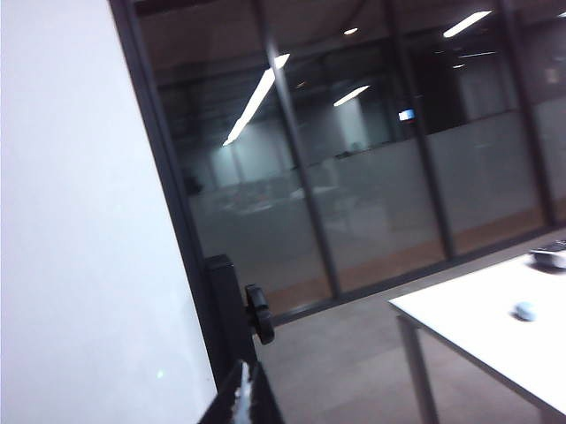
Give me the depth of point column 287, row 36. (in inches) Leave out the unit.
108.7

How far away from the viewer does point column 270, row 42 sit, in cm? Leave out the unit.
274.1

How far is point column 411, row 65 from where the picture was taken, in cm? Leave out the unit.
294.5

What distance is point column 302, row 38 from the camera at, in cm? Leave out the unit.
278.2

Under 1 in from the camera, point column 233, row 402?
No

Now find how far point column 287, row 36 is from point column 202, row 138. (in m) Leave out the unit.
0.913

